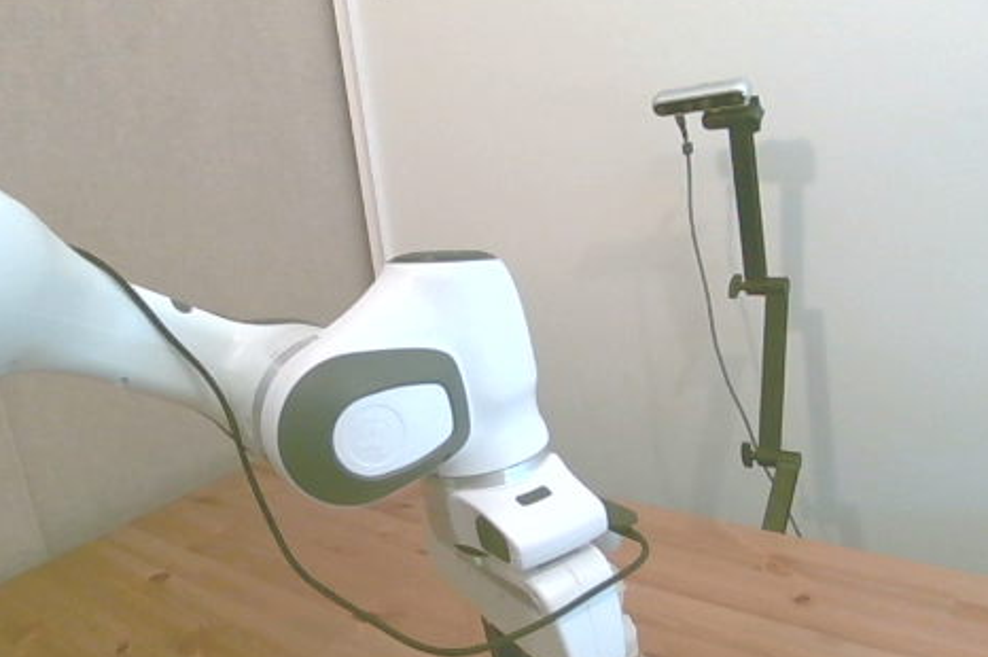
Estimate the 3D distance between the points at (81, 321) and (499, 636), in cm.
34.3
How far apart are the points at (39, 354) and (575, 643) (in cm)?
32.8
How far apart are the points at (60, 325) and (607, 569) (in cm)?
32.9
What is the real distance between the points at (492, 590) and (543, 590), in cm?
8.9
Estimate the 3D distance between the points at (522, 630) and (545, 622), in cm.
3.9
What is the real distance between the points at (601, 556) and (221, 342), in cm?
26.6
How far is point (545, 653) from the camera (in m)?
0.49
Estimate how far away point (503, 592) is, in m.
0.53
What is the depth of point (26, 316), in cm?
39.2
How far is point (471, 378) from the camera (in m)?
0.48
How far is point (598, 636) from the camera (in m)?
0.47
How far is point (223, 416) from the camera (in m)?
0.53
